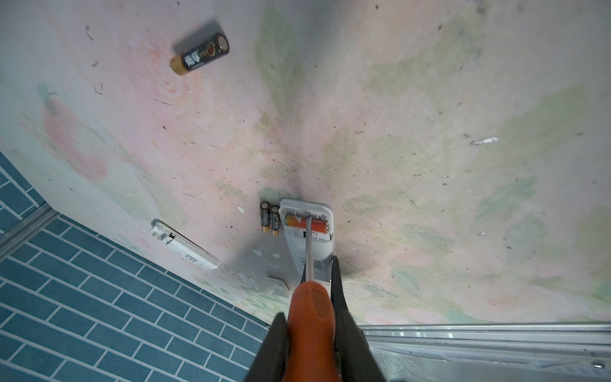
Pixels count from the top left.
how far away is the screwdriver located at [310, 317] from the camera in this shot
approx. 9 cm
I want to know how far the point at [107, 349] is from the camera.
approx. 58 cm
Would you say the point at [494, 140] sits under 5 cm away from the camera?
nope
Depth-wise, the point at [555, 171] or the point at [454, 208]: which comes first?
the point at [555, 171]
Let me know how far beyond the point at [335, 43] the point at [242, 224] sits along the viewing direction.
approx. 18 cm
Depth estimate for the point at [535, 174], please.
approx. 12 cm
